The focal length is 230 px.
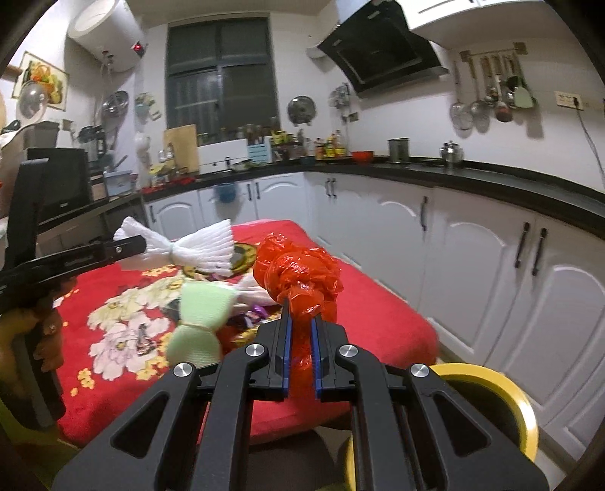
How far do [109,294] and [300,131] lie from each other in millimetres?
2196

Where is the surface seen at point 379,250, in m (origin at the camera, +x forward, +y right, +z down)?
(1.089, 0.382, 0.013)

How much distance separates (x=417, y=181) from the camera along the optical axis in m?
0.747

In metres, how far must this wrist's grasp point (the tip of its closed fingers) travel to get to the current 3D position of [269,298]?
0.216

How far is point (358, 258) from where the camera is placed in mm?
1309

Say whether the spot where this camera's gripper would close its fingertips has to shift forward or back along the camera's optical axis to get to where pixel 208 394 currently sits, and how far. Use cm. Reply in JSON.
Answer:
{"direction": "back", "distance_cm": 6.9}

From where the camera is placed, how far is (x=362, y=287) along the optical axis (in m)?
0.400

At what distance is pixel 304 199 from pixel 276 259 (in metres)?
1.705

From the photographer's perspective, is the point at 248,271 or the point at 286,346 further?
the point at 248,271

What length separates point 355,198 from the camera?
1196mm

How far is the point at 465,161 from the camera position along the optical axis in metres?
0.958

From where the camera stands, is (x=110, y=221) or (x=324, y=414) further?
(x=110, y=221)

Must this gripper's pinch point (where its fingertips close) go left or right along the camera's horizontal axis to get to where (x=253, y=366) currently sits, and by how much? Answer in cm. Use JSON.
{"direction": "left", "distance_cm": 1.7}

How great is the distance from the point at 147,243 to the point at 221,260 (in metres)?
0.086

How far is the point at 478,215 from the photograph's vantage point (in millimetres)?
531

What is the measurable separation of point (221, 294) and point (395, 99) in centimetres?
169.1

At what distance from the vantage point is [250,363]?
0.069 meters

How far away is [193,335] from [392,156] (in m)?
1.337

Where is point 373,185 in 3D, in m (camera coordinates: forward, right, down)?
(1.016, 0.336, -0.291)

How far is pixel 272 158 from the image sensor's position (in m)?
2.145

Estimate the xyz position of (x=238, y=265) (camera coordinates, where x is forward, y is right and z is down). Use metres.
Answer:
(0.516, -0.142, 0.040)

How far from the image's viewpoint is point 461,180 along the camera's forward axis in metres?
0.553

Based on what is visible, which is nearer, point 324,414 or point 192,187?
point 324,414

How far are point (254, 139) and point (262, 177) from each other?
678 mm

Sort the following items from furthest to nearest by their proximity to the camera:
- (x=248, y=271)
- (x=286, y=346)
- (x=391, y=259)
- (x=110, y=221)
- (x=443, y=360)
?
(x=110, y=221) > (x=391, y=259) > (x=443, y=360) > (x=248, y=271) > (x=286, y=346)

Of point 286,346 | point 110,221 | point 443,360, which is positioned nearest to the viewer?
point 286,346

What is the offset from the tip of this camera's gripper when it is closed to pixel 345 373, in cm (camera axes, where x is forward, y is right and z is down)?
(-5.9, 1.4, 0.6)
